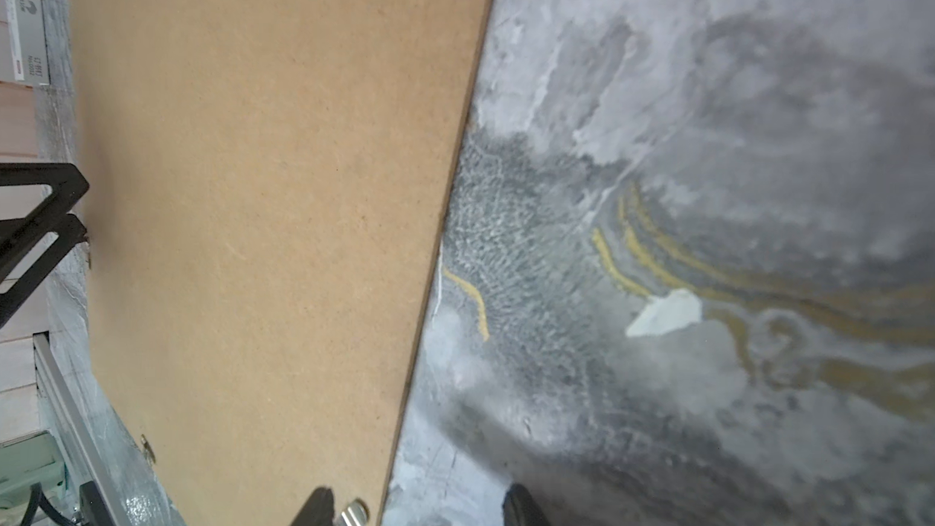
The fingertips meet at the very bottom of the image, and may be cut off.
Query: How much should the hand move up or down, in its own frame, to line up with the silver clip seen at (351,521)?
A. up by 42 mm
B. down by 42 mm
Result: B
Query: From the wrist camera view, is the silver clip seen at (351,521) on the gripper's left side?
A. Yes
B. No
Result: A
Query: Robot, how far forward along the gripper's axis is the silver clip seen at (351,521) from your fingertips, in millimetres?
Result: 26 mm.
